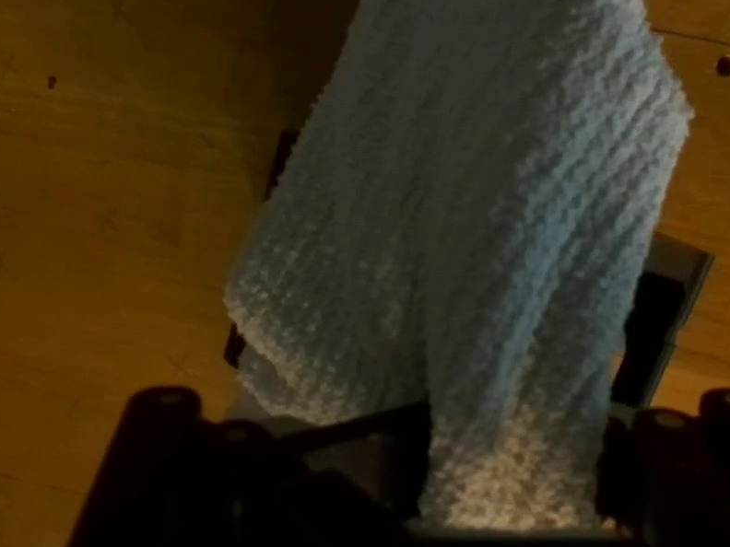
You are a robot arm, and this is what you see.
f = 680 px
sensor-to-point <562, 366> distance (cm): 12
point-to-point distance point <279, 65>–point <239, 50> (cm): 2
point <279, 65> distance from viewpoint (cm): 33
